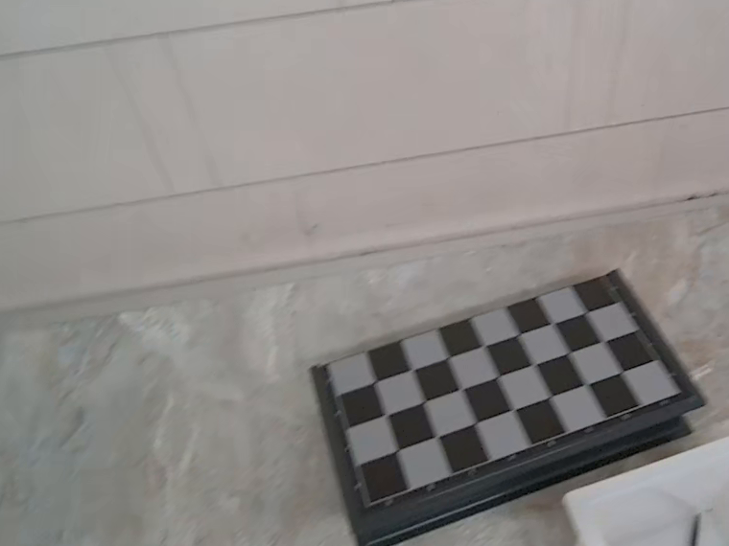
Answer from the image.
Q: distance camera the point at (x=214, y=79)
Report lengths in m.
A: Its depth is about 0.486m.
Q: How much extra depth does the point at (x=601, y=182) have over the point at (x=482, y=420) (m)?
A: 0.153m, approximately.
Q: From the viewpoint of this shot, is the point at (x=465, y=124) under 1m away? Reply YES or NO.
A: YES
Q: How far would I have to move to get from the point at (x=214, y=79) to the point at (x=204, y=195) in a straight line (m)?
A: ~0.098m
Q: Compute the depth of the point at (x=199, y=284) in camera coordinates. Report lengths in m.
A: I'd say 0.584m.
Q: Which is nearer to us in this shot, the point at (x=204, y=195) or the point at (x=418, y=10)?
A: That's the point at (x=418, y=10).
